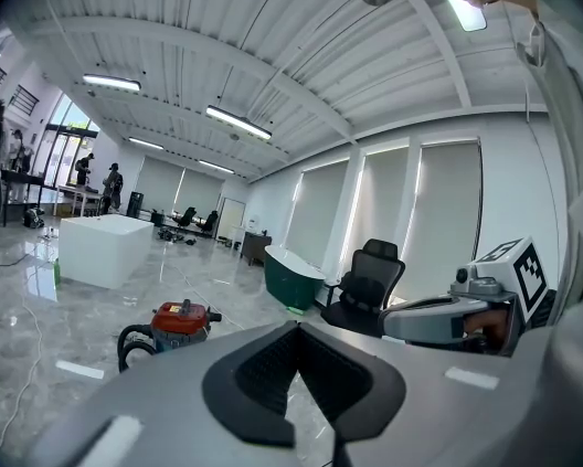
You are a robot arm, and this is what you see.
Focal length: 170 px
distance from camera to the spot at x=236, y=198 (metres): 5.69
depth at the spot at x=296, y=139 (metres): 3.29
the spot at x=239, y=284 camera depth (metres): 2.51
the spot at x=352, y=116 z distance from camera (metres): 2.20
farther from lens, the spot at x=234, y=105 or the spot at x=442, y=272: spot at x=234, y=105
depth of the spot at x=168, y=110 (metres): 2.52
